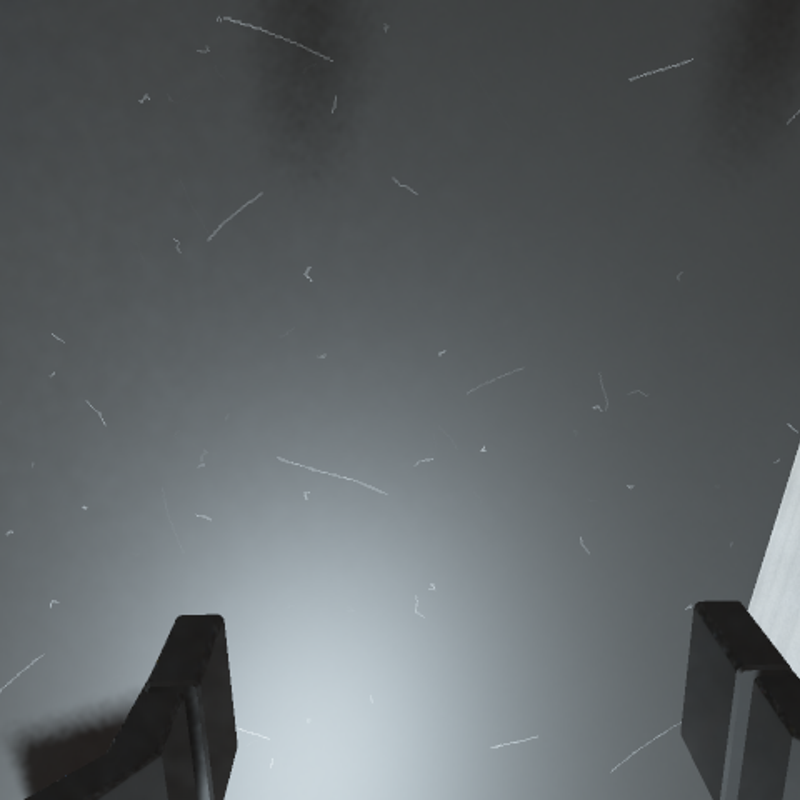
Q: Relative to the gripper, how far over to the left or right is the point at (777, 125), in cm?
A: 7.5 centimeters to the right
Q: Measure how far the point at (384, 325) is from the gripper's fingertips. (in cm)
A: 8.8 centimeters
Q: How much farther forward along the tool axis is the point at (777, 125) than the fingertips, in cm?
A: 7.5 centimeters
